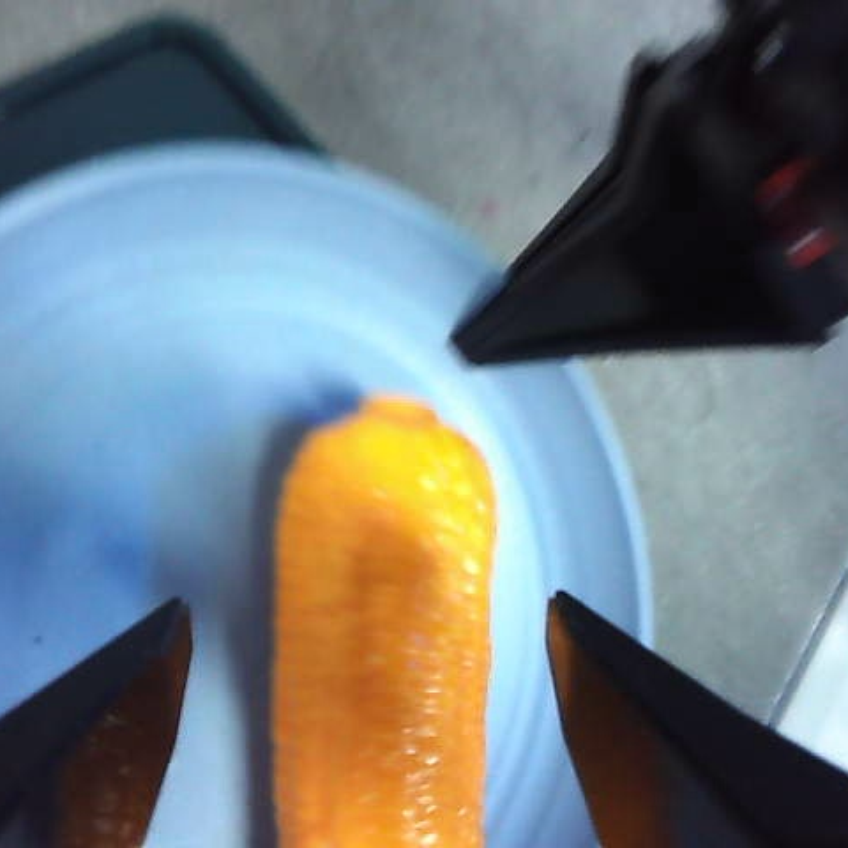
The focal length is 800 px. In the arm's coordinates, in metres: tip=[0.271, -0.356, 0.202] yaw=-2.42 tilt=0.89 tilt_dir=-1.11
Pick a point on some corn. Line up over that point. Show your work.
Corn: pixel (368, 578)
Going straight down, the gripper lands at: (222, 746)
Error right in the image ~ 0.021 m
Error up in the image ~ 0.030 m
Image right, in the arm's axes = (cos(yaw), sin(yaw)) = (cos(-2.42), sin(-2.42)) = (-0.751, -0.661)
Image up, in the arm's axes = (-sin(yaw), cos(yaw)) = (0.661, -0.751)
Move = error right * image right + error up * image up = 0.021 * (-0.751, -0.661) + 0.030 * (0.661, -0.751) = (0.004, -0.036) m
New position = tip + move = (0.271, -0.356) + (0.004, -0.036) = (0.275, -0.392) m
Distance to move = sqrt(0.004**2 + (-0.036)**2) = 0.036 m
Lined up to begin with (within 0.02 m)? 0.036 >= 0.02, so no
